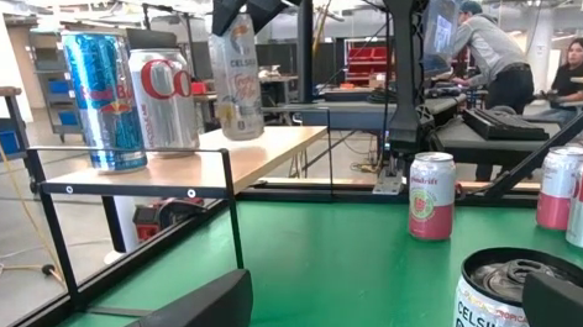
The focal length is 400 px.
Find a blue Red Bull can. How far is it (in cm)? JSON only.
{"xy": [95, 52], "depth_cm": 36.1}
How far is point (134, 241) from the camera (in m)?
2.615
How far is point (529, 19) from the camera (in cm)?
376.4
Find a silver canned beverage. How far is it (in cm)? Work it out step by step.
Pixel: (158, 66)
Edge pixels: (157, 50), (171, 146)
Apparent span = sqrt((171 - 157)**2 + (146 - 50)**2) = 97 px
Real span ~ 10.8 cm
Distance = focal length * real span / apparent span = 400 * 10.8 / 97 = 44.5 cm
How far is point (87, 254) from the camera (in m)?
2.698
